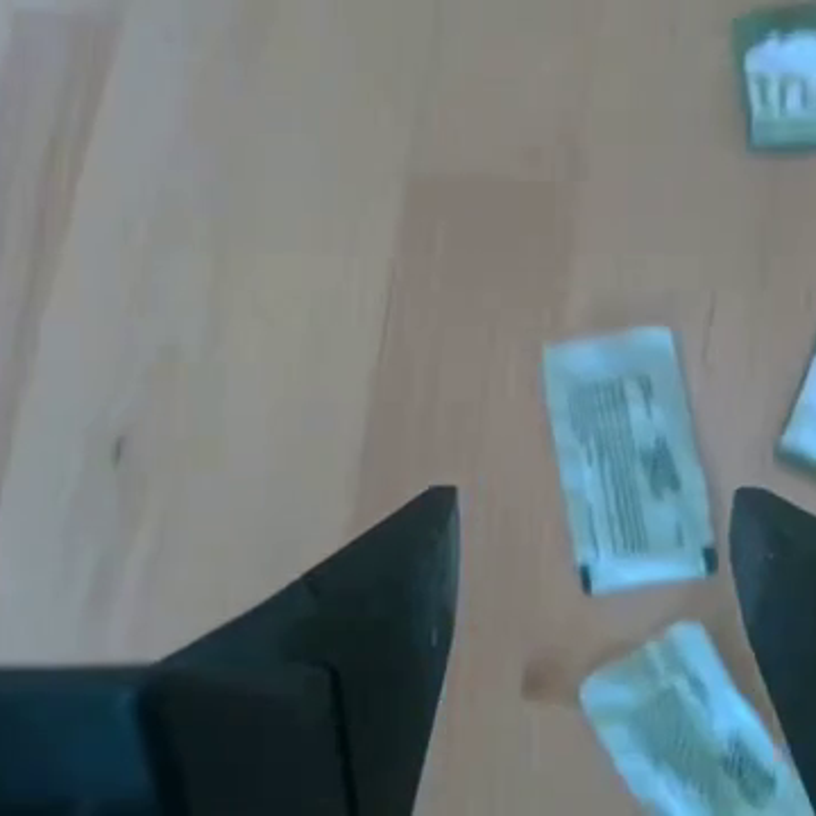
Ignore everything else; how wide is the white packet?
3.3 cm.
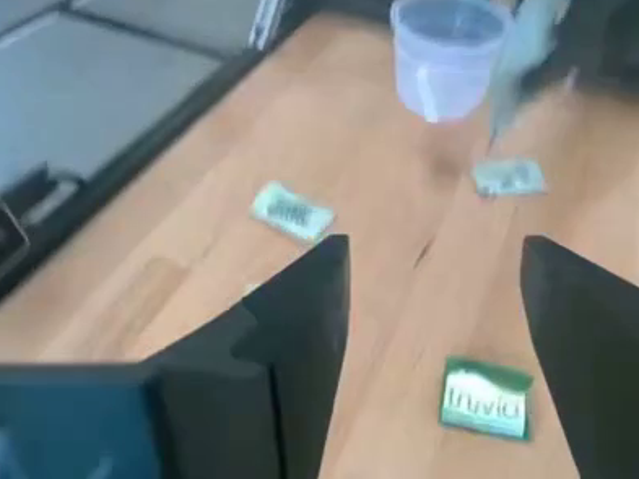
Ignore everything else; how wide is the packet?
5.0 cm.
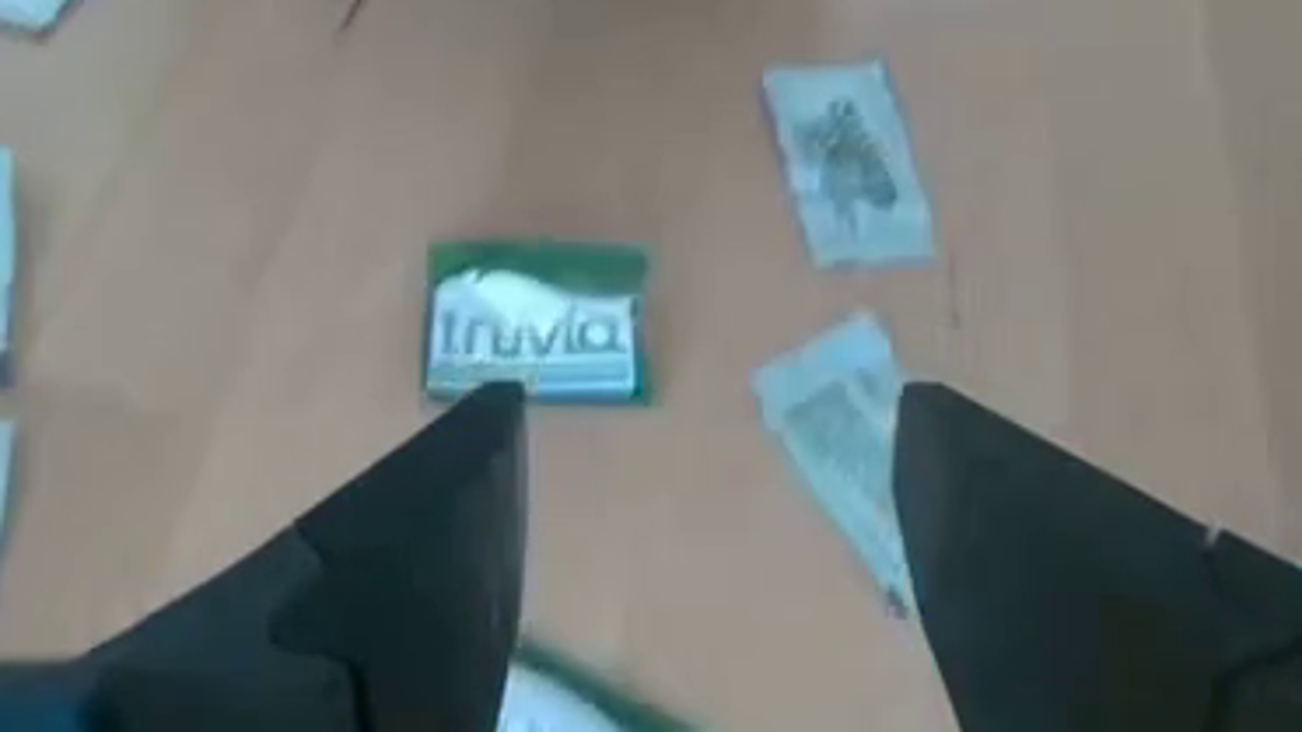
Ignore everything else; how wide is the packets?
4.9 cm.
